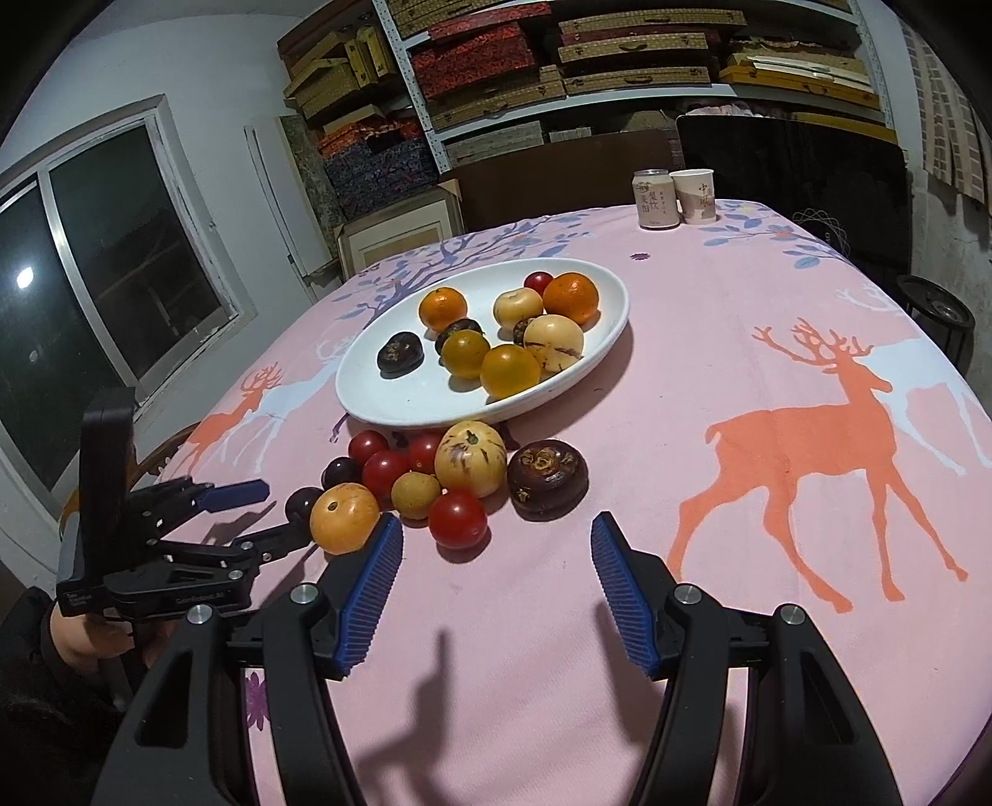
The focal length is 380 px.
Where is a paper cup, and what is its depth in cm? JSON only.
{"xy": [694, 186], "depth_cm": 42.7}
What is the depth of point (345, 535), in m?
0.189
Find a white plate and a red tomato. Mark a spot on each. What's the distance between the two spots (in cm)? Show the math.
White plate: at (425, 398), depth ≈ 29.2 cm
Red tomato: at (456, 519), depth ≈ 17.7 cm
Difference across the image ≈ 7.4 cm
Depth difference = 29.2 - 17.7 = 11.5 cm
Straight-line distance = sqrt(difference across the image^2 + depth difference^2) = sqrt(7.4^2 + 11.5^2) = 13.7 cm
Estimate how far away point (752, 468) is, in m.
0.167
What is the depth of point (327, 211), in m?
1.511
